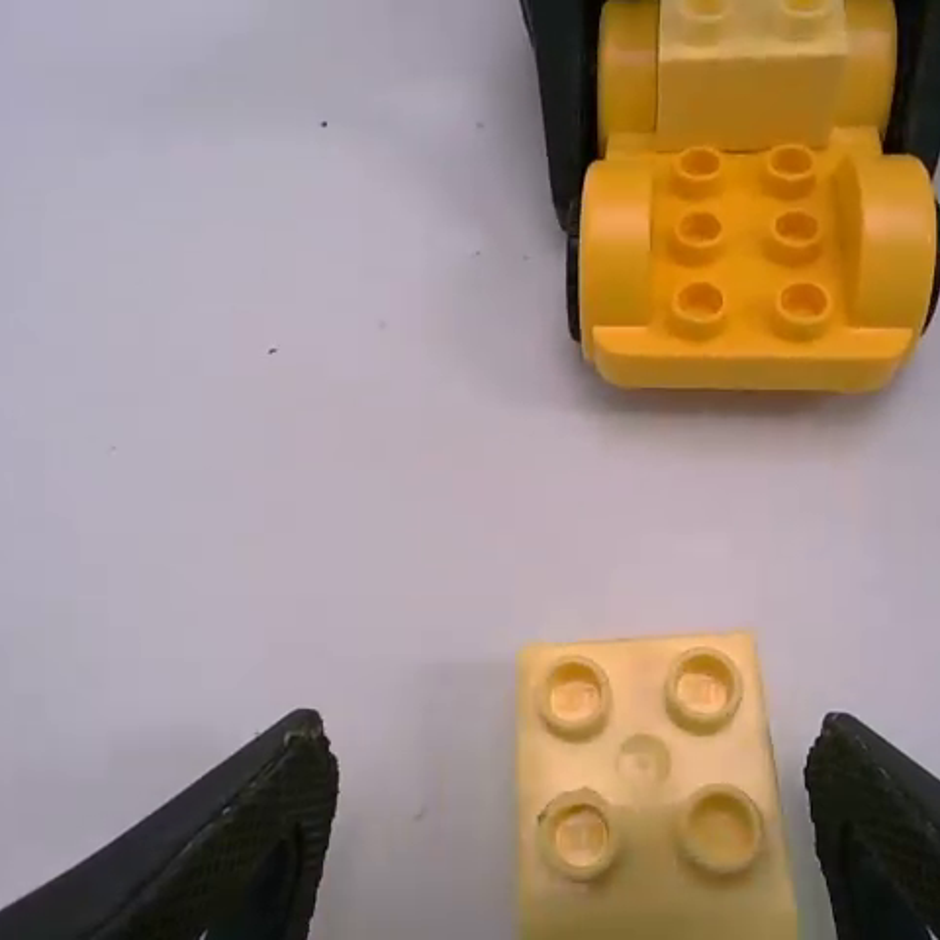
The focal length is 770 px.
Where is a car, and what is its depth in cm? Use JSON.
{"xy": [747, 257], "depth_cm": 12.9}
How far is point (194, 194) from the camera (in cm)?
18.2
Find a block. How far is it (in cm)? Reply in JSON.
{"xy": [649, 884], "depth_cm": 8.6}
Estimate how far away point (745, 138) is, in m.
0.138
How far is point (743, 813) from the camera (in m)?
0.088
